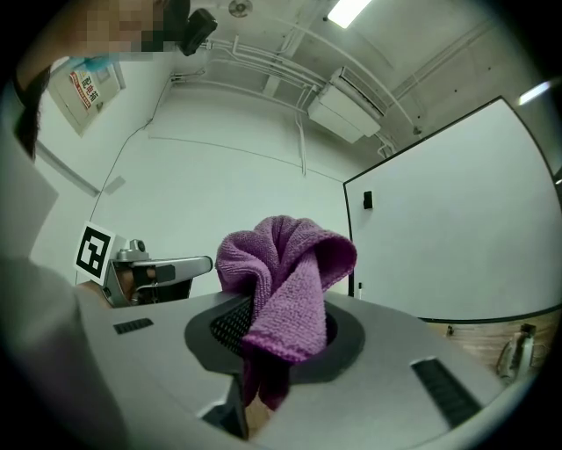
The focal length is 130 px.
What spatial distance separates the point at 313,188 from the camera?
1.425 m

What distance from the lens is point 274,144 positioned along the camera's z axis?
4.484ft

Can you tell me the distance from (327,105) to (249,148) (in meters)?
1.093

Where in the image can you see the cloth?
(286,281)

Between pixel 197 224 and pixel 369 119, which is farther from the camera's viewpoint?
pixel 369 119

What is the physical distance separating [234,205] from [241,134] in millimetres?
812

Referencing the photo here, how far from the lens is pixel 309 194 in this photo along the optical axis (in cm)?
137.6

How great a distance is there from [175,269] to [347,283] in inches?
62.47

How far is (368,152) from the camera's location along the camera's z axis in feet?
7.751

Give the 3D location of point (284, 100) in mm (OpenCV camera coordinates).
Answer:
(74, -1719, 1481)

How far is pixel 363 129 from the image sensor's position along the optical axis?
1.462 meters

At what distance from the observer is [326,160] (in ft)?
5.497

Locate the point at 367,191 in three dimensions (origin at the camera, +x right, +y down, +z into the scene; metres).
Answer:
(0.584, -0.206, 0.767)

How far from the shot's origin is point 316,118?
142.7 centimetres

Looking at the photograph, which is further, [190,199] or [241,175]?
[241,175]

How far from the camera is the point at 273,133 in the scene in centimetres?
140.8

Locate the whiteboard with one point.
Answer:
(456, 229)

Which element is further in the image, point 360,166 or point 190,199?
point 360,166

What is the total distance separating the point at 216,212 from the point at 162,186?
1.675ft
